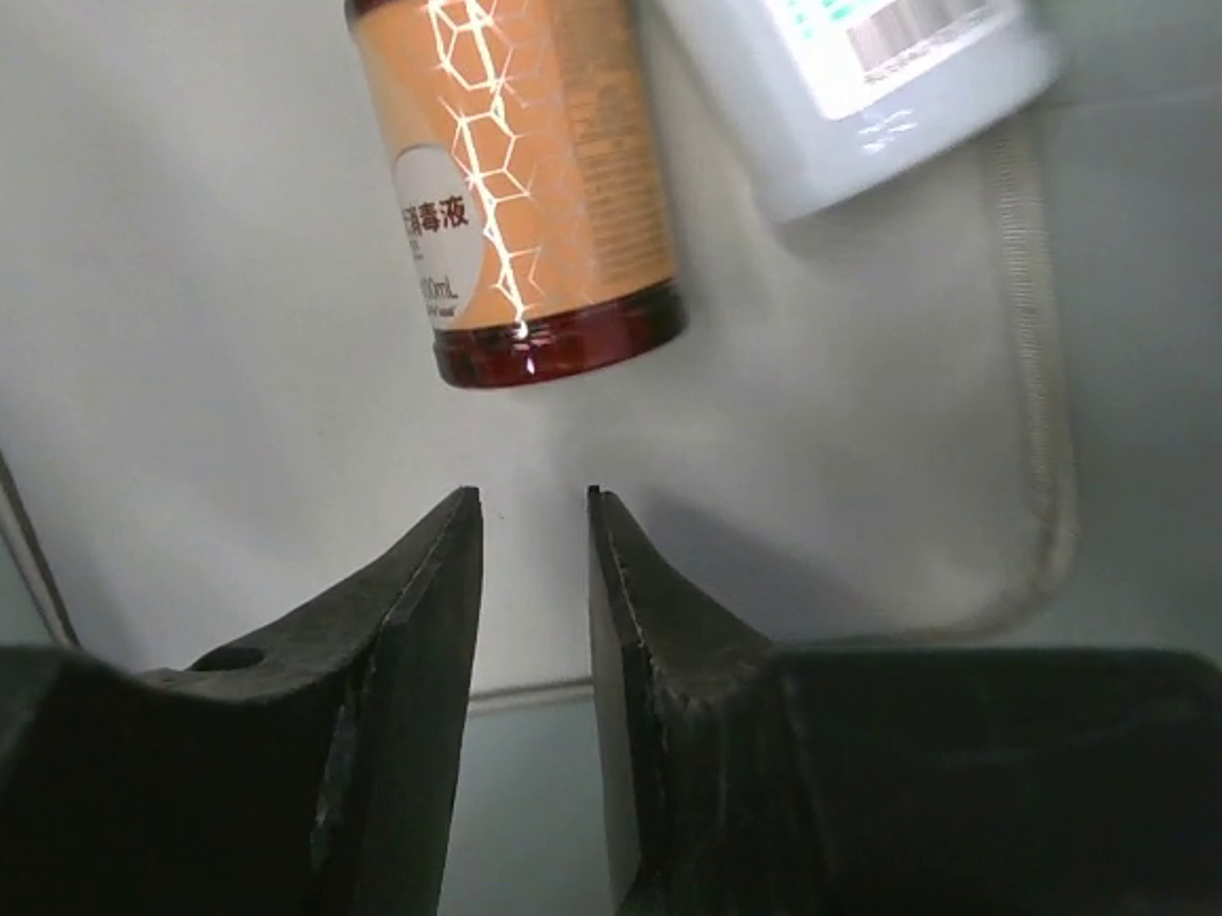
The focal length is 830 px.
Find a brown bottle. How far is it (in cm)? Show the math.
Position in the image: (492, 30)
Edge pixels: (392, 160), (642, 98)
Size in the image = sqrt((642 - 392)^2 + (160 - 98)^2) = 258 px
Actual size ≈ 4.0 cm
Depth = focal length * actual size / size in the image = 830 * 4.0 / 258 = 12.9 cm
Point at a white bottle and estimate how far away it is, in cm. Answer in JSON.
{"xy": [857, 34], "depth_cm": 10.9}
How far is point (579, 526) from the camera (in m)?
0.183
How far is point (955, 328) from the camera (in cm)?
15.7
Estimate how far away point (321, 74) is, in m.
0.166
